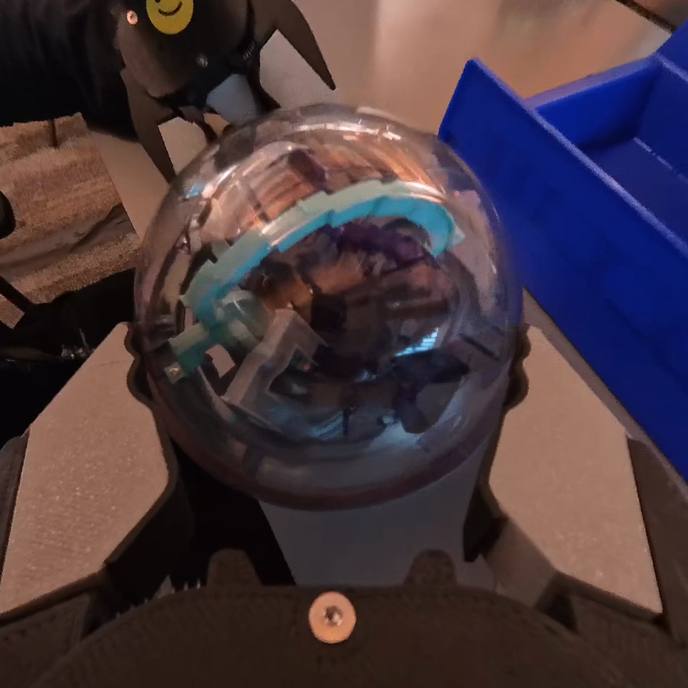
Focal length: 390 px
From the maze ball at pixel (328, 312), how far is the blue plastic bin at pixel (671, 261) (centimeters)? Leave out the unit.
16.1

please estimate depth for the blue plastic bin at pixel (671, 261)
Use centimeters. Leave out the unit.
17.8

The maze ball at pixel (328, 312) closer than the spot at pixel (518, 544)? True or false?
False.

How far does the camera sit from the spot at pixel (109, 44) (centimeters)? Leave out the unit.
29.0

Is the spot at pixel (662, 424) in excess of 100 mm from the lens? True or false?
True.

